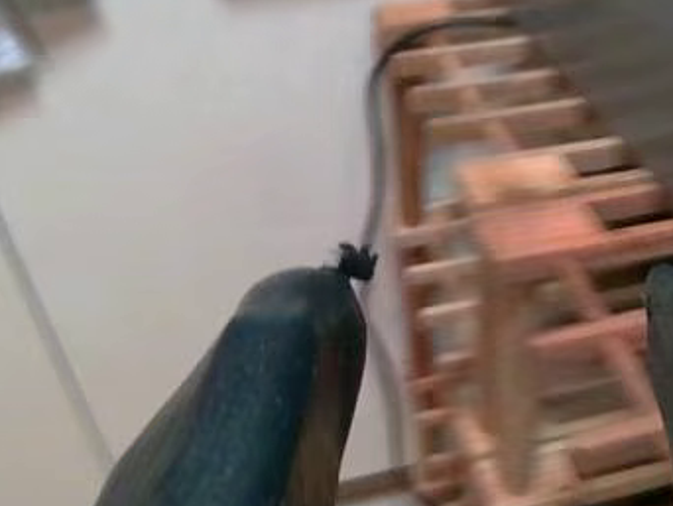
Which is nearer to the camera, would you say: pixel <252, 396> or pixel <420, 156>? pixel <252, 396>
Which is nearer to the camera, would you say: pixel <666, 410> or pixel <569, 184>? pixel <666, 410>
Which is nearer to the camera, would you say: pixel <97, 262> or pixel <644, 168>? pixel <644, 168>
